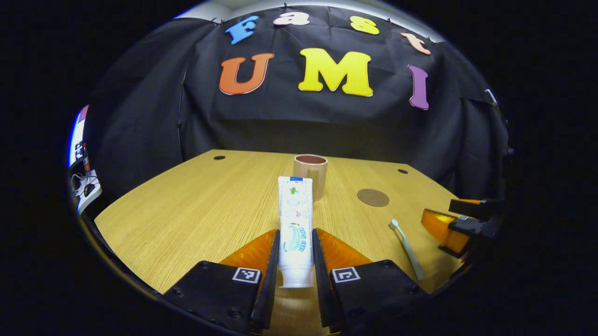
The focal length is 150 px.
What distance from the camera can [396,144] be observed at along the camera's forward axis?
24.08 inches

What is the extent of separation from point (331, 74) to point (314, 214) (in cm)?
62.2

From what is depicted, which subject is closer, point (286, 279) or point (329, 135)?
point (286, 279)

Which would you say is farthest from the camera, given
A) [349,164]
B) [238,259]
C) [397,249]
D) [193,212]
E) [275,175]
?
[349,164]

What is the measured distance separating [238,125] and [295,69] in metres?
0.393

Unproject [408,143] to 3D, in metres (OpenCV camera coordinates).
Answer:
(0.563, -0.164, 0.590)

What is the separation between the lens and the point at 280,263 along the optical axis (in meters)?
0.103

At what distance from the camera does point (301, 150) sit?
26.22 inches

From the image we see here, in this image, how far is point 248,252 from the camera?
99mm

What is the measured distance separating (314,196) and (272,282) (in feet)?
0.804

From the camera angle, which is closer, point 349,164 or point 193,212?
point 193,212

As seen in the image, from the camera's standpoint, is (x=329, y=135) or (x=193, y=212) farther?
(x=329, y=135)

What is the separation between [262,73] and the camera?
1.714 ft

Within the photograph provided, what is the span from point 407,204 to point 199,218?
0.465 m

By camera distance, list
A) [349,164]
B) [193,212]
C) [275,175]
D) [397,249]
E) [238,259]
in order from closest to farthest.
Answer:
[238,259], [397,249], [193,212], [275,175], [349,164]

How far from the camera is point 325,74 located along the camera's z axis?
19.91 inches

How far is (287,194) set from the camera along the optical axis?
0.504 ft

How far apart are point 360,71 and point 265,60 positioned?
0.430m

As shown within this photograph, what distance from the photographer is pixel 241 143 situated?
2.190 ft

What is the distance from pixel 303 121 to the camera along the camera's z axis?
60.7cm

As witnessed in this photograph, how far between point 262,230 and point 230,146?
58.4cm

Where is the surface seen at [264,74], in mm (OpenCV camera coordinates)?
(-148, -492, 525)

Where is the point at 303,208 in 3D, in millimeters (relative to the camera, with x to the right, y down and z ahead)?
(6, 43, 145)
